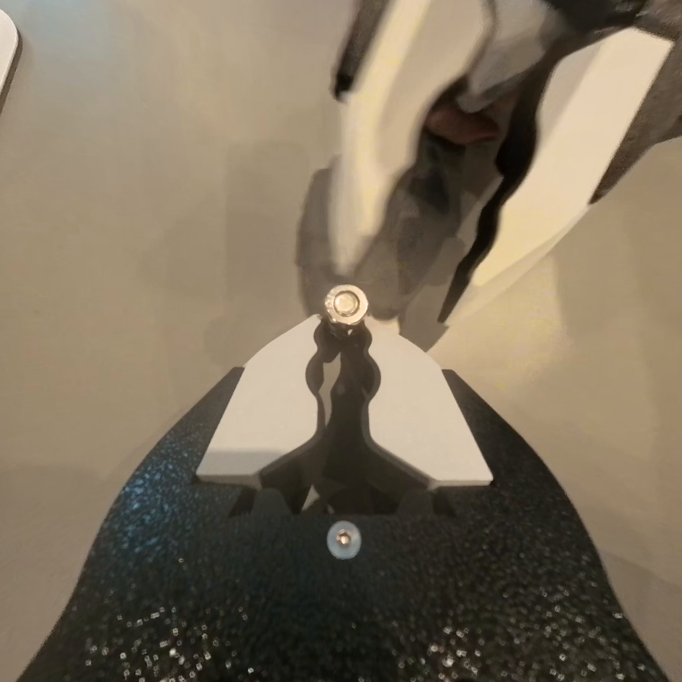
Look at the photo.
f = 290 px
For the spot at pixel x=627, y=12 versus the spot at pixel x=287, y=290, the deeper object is the spot at pixel x=287, y=290.
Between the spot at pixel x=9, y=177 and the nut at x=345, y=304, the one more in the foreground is the nut at x=345, y=304.
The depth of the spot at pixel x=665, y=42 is 7.7 cm.
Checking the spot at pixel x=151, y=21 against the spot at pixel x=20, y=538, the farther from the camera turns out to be the spot at pixel x=151, y=21.
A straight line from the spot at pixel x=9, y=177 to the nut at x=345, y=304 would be 20.1 cm long.
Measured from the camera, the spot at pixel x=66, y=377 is 13.8 cm away.
